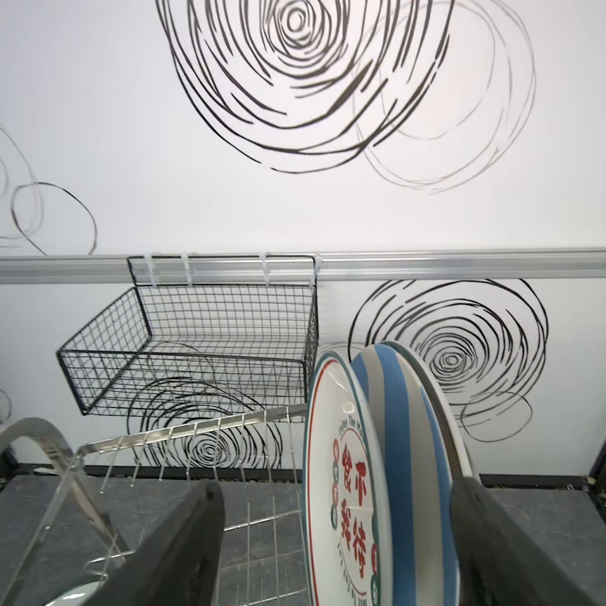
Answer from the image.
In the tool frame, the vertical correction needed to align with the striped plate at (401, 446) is 78 mm down.
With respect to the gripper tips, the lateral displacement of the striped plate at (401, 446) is 42 mm right.
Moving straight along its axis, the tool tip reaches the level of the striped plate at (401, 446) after 84 mm.
